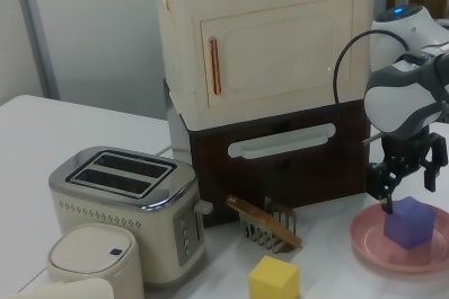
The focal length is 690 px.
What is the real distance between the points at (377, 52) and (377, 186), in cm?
22.9
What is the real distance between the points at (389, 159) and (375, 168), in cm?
2.9
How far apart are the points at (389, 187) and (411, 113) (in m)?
0.267
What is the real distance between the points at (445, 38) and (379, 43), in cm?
9.3
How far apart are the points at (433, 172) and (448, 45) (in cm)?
28.8
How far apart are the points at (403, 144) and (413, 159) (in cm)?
6.0
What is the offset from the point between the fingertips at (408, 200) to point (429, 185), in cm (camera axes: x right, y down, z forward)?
3.6, -2.5, 0.3
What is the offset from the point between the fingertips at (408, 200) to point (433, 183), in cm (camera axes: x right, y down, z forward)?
4.0, -2.9, -0.8
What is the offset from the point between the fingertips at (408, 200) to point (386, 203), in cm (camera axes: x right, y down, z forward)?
-4.7, 0.5, -3.1
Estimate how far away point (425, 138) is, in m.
1.086
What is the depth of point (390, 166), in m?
1.117
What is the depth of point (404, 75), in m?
0.882
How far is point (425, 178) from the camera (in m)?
1.192
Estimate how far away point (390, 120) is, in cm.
91.5
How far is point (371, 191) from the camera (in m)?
1.145
